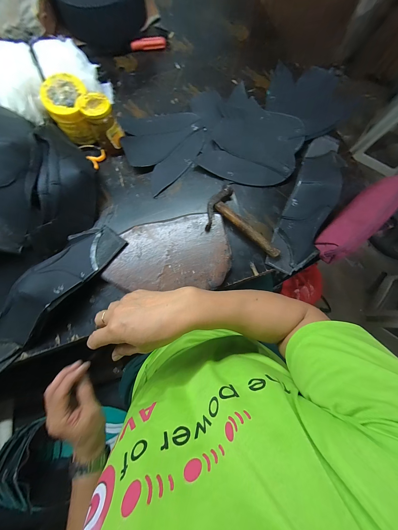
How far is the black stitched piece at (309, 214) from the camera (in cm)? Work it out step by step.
Edges: (335, 139), (283, 273)
True size ~ 30.7 cm
Apparent size = sqrt((335 - 283)**2 + (273 - 139)**2) = 144 px
Focal length ~ 200 px
Depth = focal length * true size / apparent size = 200 * 30.7 / 144 = 42.6 cm
